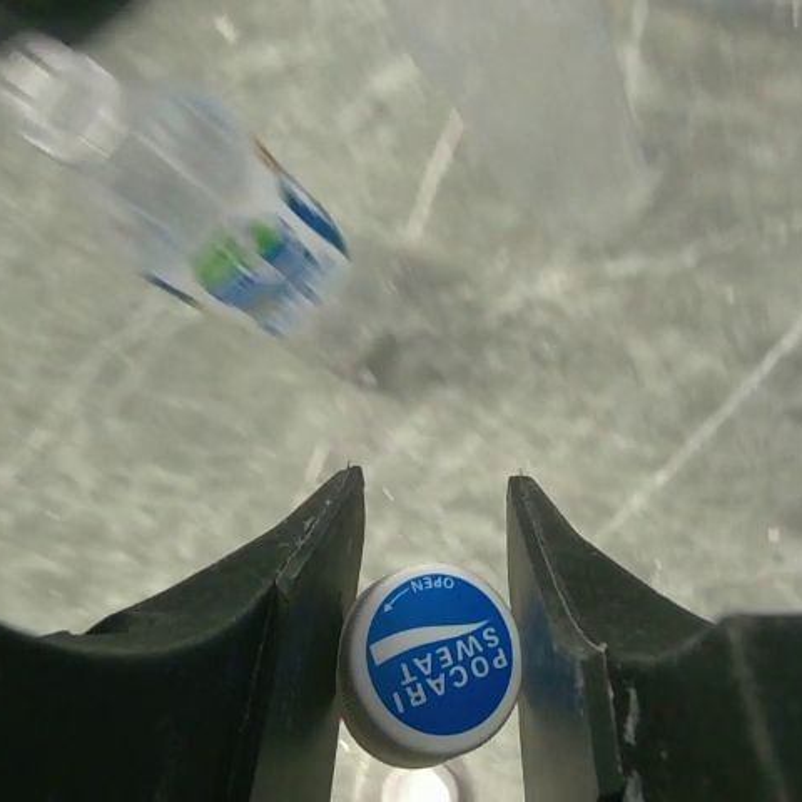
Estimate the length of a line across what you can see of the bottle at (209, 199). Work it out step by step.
Actual span ~ 6.0 cm
Opposite edges: (138, 267), (262, 149)
Span in the image = sqrt((262 - 138)**2 + (267 - 149)**2) = 171 px
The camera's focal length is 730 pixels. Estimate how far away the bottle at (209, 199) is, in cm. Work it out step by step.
Distance = focal length * actual span / span in the image = 730 * 6.0 / 171 = 25.6 cm
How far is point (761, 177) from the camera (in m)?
0.332
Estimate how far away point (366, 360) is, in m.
0.374
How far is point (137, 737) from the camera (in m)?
0.053
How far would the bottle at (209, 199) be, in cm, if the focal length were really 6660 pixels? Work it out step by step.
Distance = focal length * actual span / span in the image = 6660 * 6.0 / 171 = 233.7 cm
